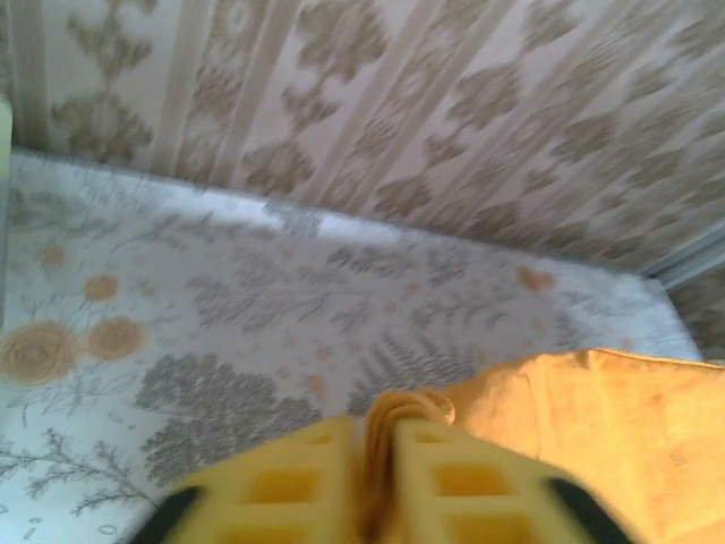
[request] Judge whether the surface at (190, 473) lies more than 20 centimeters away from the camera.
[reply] Yes
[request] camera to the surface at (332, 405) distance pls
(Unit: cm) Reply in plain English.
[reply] Depth: 33.6 centimeters.
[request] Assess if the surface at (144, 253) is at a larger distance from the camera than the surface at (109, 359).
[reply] Yes
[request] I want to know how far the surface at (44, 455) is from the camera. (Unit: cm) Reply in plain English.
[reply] About 23.7 centimeters.
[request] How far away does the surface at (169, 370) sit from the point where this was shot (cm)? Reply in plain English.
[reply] Maybe 29.2 centimeters.
